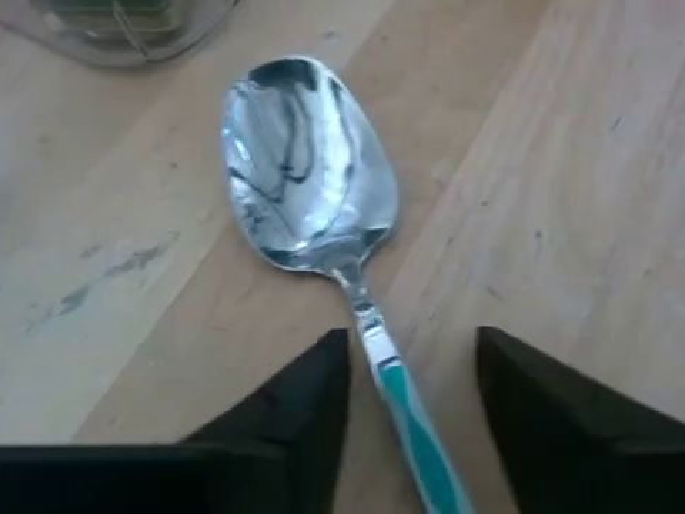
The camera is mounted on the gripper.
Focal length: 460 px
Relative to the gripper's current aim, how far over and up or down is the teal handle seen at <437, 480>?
0.5 cm to the right; 2.1 cm down.
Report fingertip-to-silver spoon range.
4.8 cm.
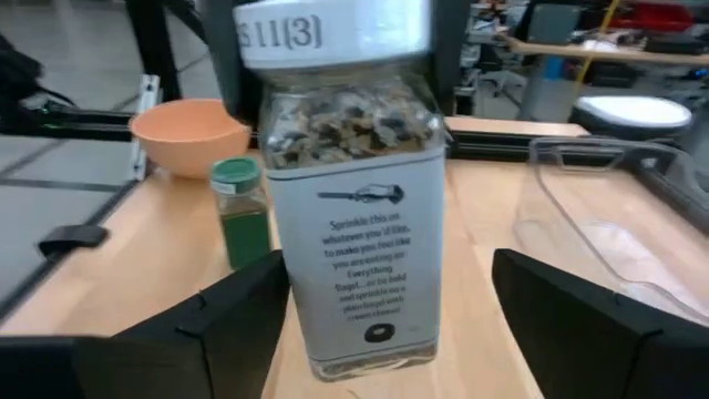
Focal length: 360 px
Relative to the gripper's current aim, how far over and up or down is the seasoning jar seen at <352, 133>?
1.1 cm to the left; 4.2 cm up.
